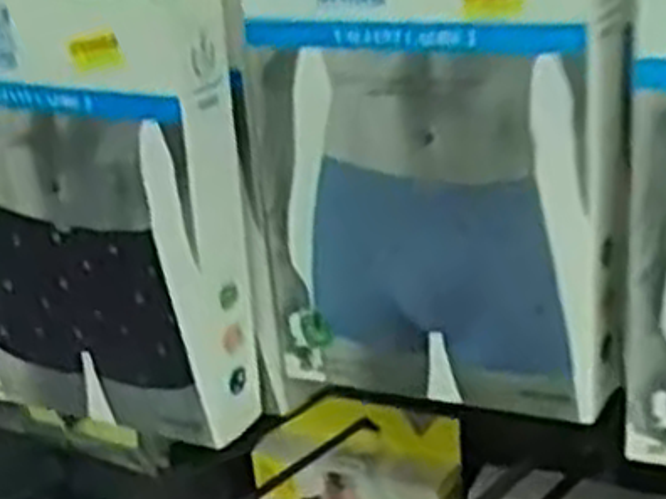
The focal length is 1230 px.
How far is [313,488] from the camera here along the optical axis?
757 millimetres

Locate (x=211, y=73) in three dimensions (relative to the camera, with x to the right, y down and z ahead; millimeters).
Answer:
(-43, -62, 444)

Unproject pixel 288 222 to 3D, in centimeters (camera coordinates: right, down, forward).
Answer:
(-1.7, -1.0, 47.7)

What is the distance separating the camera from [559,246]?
1.386 feet

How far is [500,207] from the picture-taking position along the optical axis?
0.42 metres

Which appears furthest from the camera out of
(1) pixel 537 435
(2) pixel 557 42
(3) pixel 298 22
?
(1) pixel 537 435

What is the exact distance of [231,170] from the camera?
0.47 meters

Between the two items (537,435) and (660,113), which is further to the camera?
(537,435)

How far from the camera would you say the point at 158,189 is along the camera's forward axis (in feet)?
1.46

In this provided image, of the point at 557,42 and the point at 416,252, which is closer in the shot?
the point at 557,42

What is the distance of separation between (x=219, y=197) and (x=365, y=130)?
0.222 feet

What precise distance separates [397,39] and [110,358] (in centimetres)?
17.6

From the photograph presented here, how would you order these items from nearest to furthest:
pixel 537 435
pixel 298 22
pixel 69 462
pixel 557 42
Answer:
pixel 557 42, pixel 298 22, pixel 537 435, pixel 69 462

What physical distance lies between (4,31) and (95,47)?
4.1cm

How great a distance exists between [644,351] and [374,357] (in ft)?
0.34

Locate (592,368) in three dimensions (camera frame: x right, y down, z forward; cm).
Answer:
(9.4, 4.3, 43.9)

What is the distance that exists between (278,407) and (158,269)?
0.322 ft

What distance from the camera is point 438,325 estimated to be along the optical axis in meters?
0.46

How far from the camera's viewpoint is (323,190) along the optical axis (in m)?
0.46

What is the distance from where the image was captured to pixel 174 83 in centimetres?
43.8

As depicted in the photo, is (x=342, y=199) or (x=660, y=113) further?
(x=342, y=199)

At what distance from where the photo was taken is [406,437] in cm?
75.8
